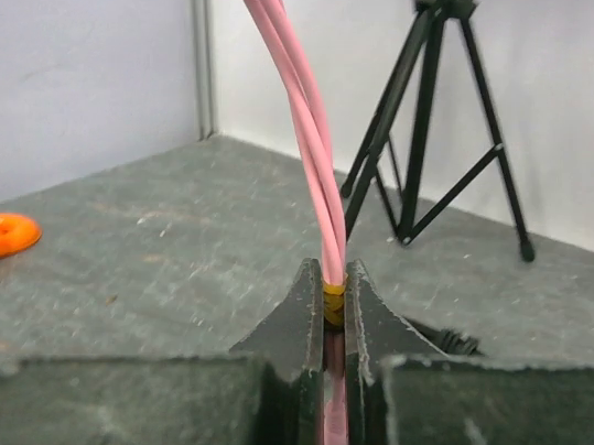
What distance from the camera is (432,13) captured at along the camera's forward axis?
44.1 cm

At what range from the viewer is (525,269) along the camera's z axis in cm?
55.5

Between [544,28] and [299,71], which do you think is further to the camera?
[544,28]

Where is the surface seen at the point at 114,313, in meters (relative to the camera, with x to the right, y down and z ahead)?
(-0.174, 0.087, 0.477)

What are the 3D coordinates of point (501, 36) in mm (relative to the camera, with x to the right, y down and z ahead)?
(272, -247, 603)

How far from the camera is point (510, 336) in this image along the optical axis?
0.450m

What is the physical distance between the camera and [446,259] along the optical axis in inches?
22.53

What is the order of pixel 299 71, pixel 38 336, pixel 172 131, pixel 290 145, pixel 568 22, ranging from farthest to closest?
pixel 172 131
pixel 290 145
pixel 568 22
pixel 38 336
pixel 299 71

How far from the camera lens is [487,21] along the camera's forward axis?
608mm

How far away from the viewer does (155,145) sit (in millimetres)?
942

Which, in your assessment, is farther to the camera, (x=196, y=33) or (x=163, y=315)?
(x=196, y=33)

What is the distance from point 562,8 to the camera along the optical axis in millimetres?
547

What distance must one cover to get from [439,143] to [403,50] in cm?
26.6

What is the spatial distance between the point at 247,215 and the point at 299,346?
1.924 ft

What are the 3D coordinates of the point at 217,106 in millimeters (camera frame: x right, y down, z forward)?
(-159, -237, 985)

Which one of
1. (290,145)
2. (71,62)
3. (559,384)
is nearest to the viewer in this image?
(559,384)

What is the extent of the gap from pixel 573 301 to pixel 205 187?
522 millimetres

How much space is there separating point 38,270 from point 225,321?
0.742 ft

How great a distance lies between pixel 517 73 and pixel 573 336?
351mm

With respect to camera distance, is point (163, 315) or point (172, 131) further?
point (172, 131)

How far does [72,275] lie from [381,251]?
0.349 meters

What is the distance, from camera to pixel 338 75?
77.7cm

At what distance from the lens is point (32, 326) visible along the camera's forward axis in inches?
18.12
